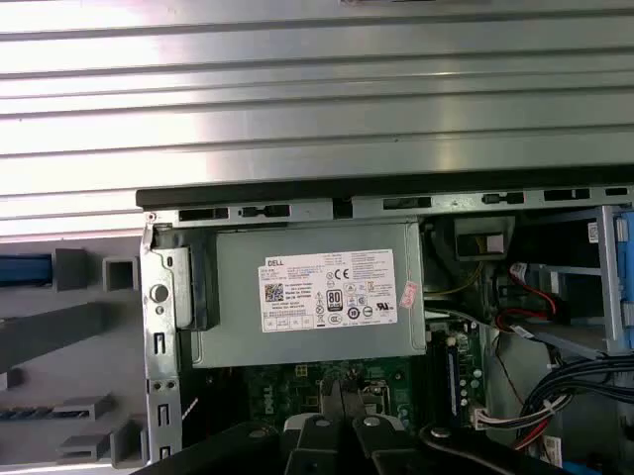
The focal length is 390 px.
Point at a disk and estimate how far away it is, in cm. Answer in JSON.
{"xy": [25, 268], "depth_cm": 30.5}
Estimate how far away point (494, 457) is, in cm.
8.6
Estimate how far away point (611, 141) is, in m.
0.389
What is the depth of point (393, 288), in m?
0.224
